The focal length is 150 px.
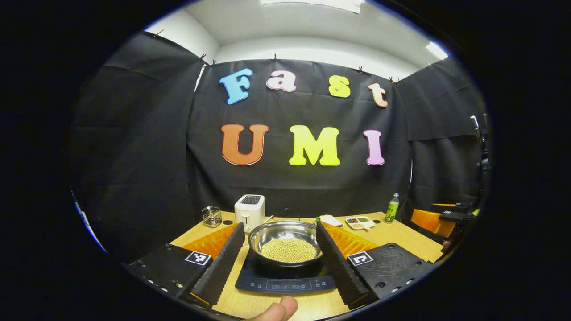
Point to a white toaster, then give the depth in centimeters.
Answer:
[250, 211], 57.3 centimeters

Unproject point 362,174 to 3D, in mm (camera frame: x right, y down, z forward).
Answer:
(571, 103, 924)

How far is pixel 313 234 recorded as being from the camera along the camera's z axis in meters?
0.48

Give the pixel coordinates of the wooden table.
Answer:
[401,236]

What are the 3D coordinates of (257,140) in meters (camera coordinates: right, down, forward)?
(-0.178, -0.165, 0.924)

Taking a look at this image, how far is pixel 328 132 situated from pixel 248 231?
0.86 m

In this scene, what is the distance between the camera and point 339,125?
0.96 metres

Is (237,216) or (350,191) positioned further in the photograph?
(350,191)

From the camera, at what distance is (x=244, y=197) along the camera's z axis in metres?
0.71

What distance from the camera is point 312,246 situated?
0.42m

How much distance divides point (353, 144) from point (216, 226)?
104.1 cm

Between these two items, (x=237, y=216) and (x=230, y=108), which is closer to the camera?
(x=237, y=216)

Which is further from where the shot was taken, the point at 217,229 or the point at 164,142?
the point at 164,142

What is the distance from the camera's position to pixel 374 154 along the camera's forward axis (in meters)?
0.93

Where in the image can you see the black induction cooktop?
[285,278]

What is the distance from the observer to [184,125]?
2.600 ft

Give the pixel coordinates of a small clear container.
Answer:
(211, 216)

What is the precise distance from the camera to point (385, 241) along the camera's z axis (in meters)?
0.42

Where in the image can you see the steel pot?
(283, 238)

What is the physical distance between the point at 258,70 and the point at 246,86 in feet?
0.76

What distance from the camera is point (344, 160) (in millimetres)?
936

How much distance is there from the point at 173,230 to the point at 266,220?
66.8 cm
